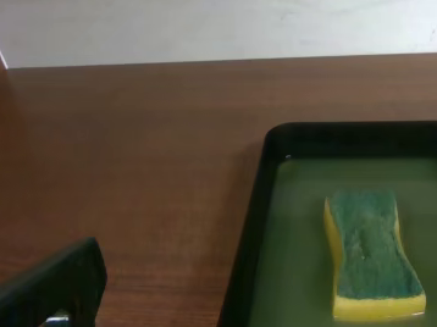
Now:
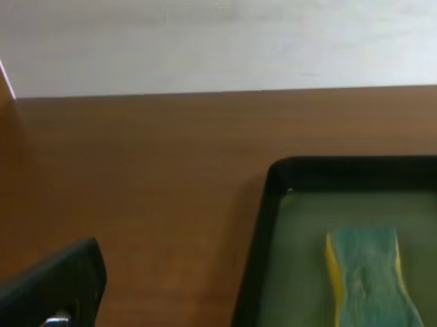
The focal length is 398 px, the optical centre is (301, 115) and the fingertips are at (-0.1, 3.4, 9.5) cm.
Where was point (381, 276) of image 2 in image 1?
[380, 239]
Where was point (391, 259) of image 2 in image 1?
[390, 222]
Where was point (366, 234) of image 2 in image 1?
[365, 198]
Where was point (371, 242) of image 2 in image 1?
[370, 205]
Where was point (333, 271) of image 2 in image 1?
[332, 235]
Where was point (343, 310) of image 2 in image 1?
[342, 273]
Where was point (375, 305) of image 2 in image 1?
[374, 267]
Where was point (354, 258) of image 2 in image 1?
[353, 221]
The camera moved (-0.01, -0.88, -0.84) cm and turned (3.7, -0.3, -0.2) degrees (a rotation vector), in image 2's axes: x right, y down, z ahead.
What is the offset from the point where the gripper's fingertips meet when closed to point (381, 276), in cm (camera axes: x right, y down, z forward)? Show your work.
Same point in image 1: (380, 239)
Lens distortion: small
With the camera's turn undone = (380, 239) rotated by (-3.7, 0.3, 0.2) degrees = (384, 268)
Disparity in y = 268 - 276 = -8 px, too small to triangulate
Depth by eye ~ 27.0 cm
Right of the camera = (x - centre x) * depth / focal length = (381 - 301) * 27.0 / 398 = 5.4 cm
Down from the camera = (y - centre y) * depth / focal length = (276 - 115) * 27.0 / 398 = 10.9 cm
Offset = (right, down, depth) - fingertips = (5.4, 10.9, 27.0) - (-0.1, 3.4, 9.5) = (5.5, 7.5, 17.5) cm
Is that point where the fingertips would close? no
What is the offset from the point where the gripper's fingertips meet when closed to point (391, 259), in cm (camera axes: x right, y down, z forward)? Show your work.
Same point in image 1: (390, 222)
Lens distortion: small
With the camera's turn undone = (390, 222) rotated by (-3.7, 0.3, 0.2) degrees = (394, 251)
Disparity in y = 251 - 259 = -8 px, too small to triangulate
Depth by eye ~ 28.3 cm
Right of the camera = (x - centre x) * depth / focal length = (391 - 301) * 28.3 / 398 = 6.4 cm
Down from the camera = (y - centre y) * depth / focal length = (259 - 115) * 28.3 / 398 = 10.2 cm
Offset = (right, down, depth) - fingertips = (6.4, 10.2, 28.3) - (-0.1, 3.4, 9.5) = (6.5, 6.8, 18.8) cm
Is that point where the fingertips would close? no
